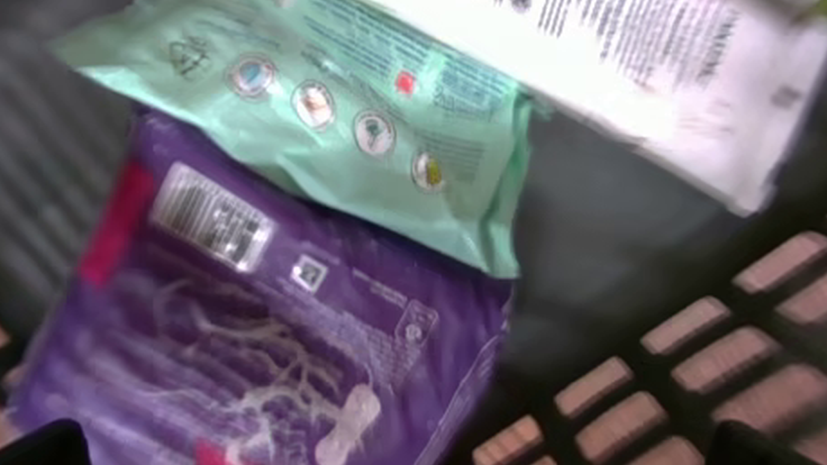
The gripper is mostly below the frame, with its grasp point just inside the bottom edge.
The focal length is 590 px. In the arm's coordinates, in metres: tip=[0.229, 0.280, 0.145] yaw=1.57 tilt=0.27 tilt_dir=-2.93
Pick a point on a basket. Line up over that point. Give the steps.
Basket: pixel (770, 319)
Where the gripper would land: (398, 314)
Offset right in the image: about 0.113 m
Offset up in the image: about -0.003 m
Image right, in the arm's axes = (cos(yaw), sin(yaw)) = (cos(1.57), sin(1.57)) = (0.001, 1.000)
Image up, in the arm's axes = (-sin(yaw), cos(yaw)) = (-1.000, 0.001)
Move = offset right * image right + offset up * image up = 0.113 * (0.001, 1.000) + (-0.003) * (-1.000, 0.001) = (0.003, 0.113) m
New position = tip + move = (0.229, 0.280) + (0.003, 0.113) = (0.232, 0.393) m
Distance to move = sqrt(0.003^2 + 0.113^2) = 0.113 m
Lined up before moving (within 0.02 m)? 0.113 >= 0.02, so no
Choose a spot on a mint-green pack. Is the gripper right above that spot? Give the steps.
Mint-green pack: pixel (354, 109)
Where the gripper would land: (398, 314)
Offset right in the image: about -0.013 m
Offset up in the image: about 0.058 m
Image right, in the arm's axes = (cos(yaw), sin(yaw)) = (cos(1.57), sin(1.57)) = (0.001, 1.000)
Image up, in the arm's axes = (-sin(yaw), cos(yaw)) = (-1.000, 0.001)
Move = offset right * image right + offset up * image up = -0.013 * (0.001, 1.000) + 0.058 * (-1.000, 0.001) = (-0.058, -0.013) m
New position = tip + move = (0.229, 0.280) + (-0.058, -0.013) = (0.171, 0.267) m
Distance to move = sqrt((-0.058)^2 + (-0.013)^2) = 0.059 m
Lined up (within 0.02 m)? 0.059 >= 0.02, so no
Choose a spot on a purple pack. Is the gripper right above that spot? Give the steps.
Purple pack: pixel (265, 345)
Where the gripper would land: (398, 314)
Offset right in the image: about -0.039 m
Offset up in the image: about -0.011 m
Image right, in the arm's axes = (cos(yaw), sin(yaw)) = (cos(1.57), sin(1.57)) = (0.001, 1.000)
Image up, in the arm's axes = (-sin(yaw), cos(yaw)) = (-1.000, 0.001)
Move = offset right * image right + offset up * image up = -0.039 * (0.001, 1.000) + (-0.011) * (-1.000, 0.001) = (0.011, -0.039) m
New position = tip + move = (0.229, 0.280) + (0.011, -0.039) = (0.240, 0.241) m
Distance to move = sqrt(0.011^2 + (-0.039)^2) = 0.041 m
Lined up (within 0.02 m)? 0.041 >= 0.02, so no
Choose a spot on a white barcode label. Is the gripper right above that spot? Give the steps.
White barcode label: pixel (197, 209)
Where the gripper would land: (398, 314)
Offset right in the image: about -0.058 m
Offset up in the image: about 0.029 m
Image right, in the arm's axes = (cos(yaw), sin(yaw)) = (cos(1.57), sin(1.57)) = (0.001, 1.000)
Image up, in the arm's axes = (-sin(yaw), cos(yaw)) = (-1.000, 0.001)
Move = offset right * image right + offset up * image up = -0.058 * (0.001, 1.000) + 0.029 * (-1.000, 0.001) = (-0.029, -0.058) m
New position = tip + move = (0.229, 0.280) + (-0.029, -0.058) = (0.200, 0.222) m
Distance to move = sqrt((-0.029)^2 + (-0.058)^2) = 0.065 m
Lined up (within 0.02 m)? 0.065 >= 0.02, so no
